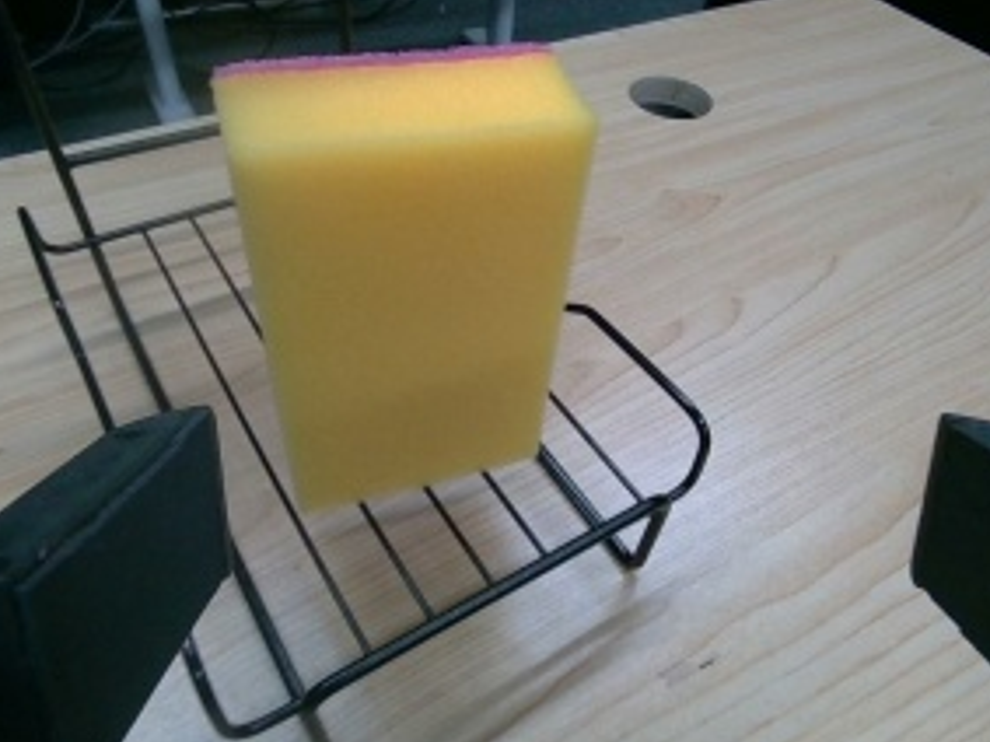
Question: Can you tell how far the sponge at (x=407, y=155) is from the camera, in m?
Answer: 0.142 m or so.

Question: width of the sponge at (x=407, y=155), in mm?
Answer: Probably around 68 mm.

